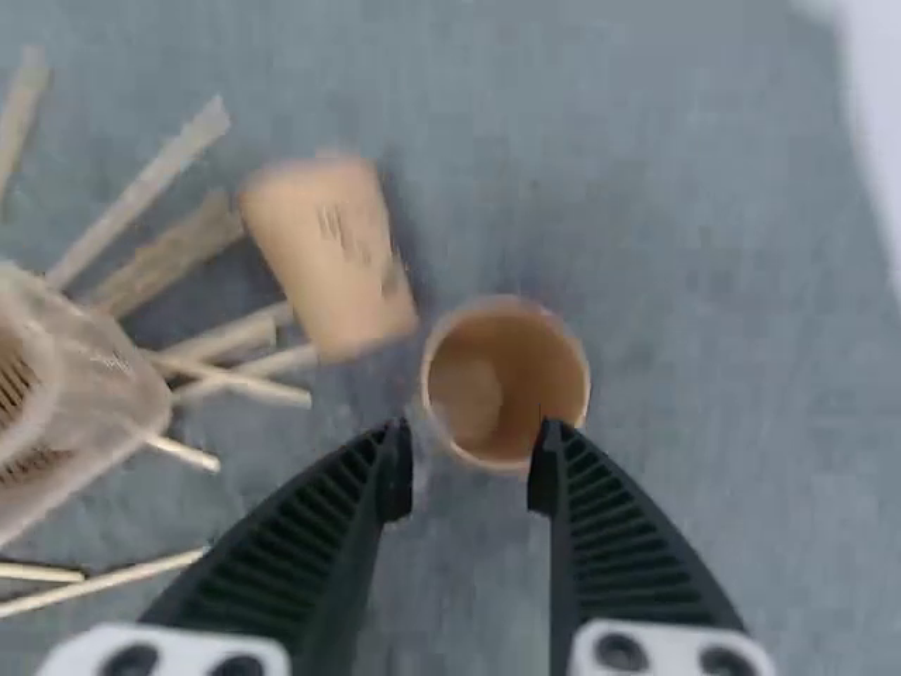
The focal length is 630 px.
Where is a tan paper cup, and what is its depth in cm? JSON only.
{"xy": [314, 211], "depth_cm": 28.2}
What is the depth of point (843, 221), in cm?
45.8
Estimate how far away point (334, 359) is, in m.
0.335
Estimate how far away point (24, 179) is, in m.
0.317
